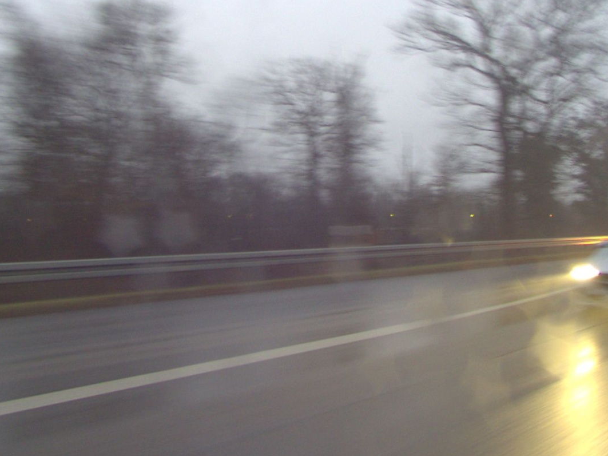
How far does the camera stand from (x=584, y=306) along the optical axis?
960 cm

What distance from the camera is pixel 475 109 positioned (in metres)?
43.2

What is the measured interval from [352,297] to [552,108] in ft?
151

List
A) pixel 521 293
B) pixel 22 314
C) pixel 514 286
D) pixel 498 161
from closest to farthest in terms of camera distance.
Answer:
1. pixel 22 314
2. pixel 521 293
3. pixel 514 286
4. pixel 498 161

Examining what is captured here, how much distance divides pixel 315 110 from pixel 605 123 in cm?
2655

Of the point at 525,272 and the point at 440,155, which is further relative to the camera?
the point at 440,155

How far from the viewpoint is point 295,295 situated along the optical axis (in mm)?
10637

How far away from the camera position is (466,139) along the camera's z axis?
45043 millimetres

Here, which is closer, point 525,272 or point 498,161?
point 525,272

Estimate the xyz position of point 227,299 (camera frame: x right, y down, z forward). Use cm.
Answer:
(-136, 121, 998)

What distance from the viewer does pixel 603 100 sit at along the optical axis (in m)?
38.8

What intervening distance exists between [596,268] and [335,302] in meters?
4.19

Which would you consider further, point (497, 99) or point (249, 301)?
point (497, 99)

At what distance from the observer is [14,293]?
12753 mm

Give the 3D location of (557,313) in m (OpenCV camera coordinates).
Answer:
(3.90, 1.27, 9.04)

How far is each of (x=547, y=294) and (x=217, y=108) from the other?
90.3ft

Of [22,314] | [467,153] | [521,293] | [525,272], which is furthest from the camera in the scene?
[467,153]

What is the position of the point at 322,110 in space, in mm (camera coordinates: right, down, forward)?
(1845, -11706, 58365)

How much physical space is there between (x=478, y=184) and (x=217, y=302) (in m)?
35.1

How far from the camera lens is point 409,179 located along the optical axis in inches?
2136

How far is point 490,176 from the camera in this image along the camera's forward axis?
4103 centimetres

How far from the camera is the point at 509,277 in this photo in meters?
14.5

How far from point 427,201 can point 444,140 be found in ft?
26.3
